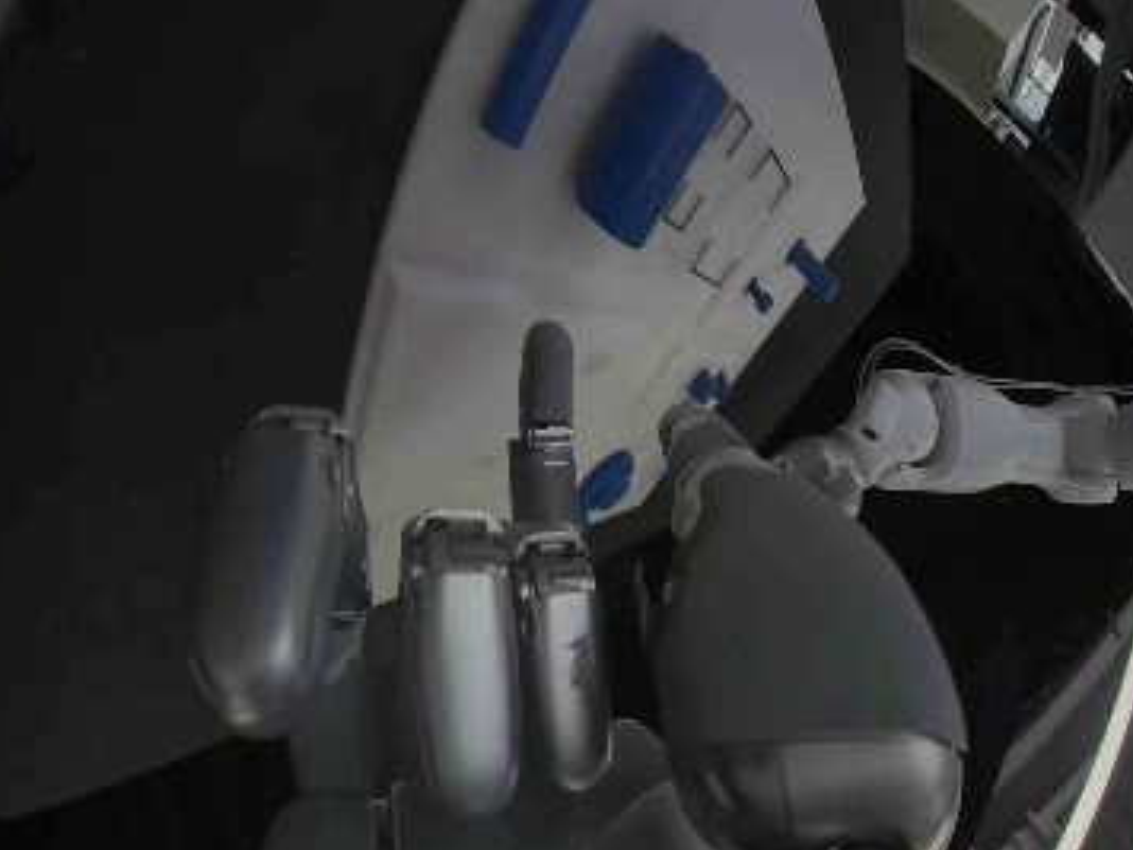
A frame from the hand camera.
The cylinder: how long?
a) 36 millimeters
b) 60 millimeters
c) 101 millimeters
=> b
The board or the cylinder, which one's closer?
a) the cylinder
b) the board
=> a
